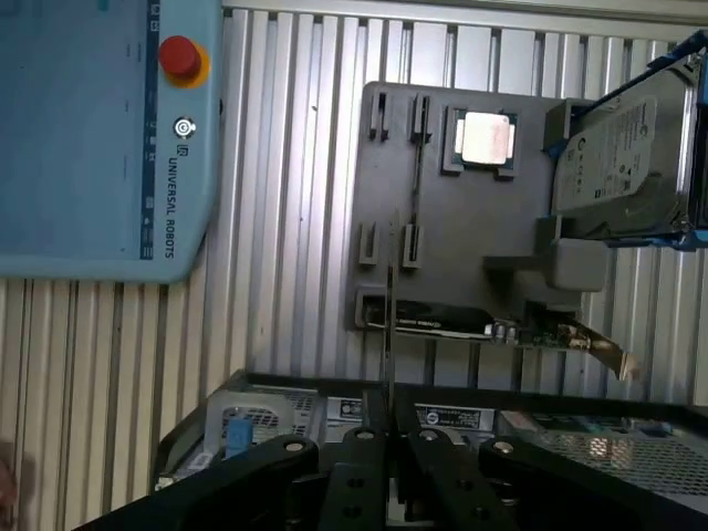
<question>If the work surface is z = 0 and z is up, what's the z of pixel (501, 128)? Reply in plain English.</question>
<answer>It's 0.024 meters up.</answer>
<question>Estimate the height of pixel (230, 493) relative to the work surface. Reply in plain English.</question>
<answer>It's 0.303 meters up.</answer>
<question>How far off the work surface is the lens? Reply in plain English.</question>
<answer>The camera is at 0.387 meters.</answer>
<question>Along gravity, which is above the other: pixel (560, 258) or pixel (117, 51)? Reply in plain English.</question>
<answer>It's pixel (560, 258).</answer>
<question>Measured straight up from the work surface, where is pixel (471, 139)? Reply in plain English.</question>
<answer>Its height is 0.024 meters.</answer>
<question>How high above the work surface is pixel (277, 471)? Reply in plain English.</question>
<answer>It's 0.295 meters up.</answer>
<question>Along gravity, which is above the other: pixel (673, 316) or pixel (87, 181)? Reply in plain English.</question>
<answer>Pixel (87, 181) is higher.</answer>
